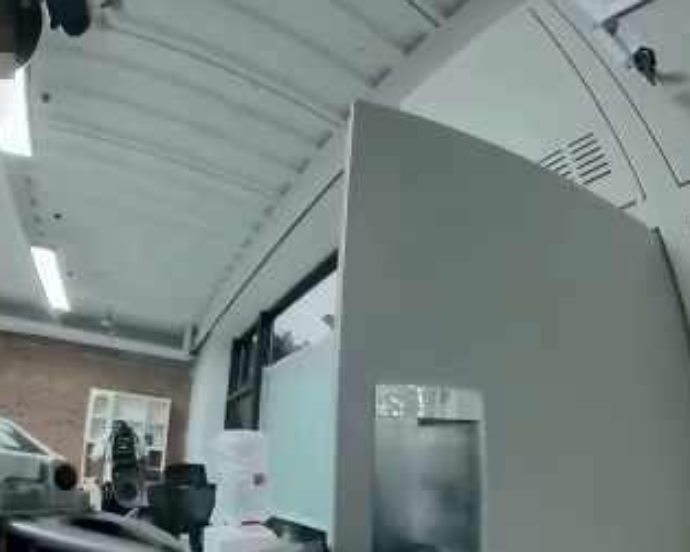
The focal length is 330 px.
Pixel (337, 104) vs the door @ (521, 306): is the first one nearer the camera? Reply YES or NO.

NO

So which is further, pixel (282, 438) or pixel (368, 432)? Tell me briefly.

I think pixel (282, 438).

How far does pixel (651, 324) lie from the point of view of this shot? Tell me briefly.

It's roughly 15.3 cm from the lens.

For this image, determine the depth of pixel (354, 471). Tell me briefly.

Somewhere near 9.3 cm.

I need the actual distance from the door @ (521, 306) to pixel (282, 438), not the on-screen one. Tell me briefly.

It comes to 257.7 cm.

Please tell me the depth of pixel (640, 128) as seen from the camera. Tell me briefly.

It's about 25.6 cm away.

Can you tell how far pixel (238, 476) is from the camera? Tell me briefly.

Close to 130.3 cm.

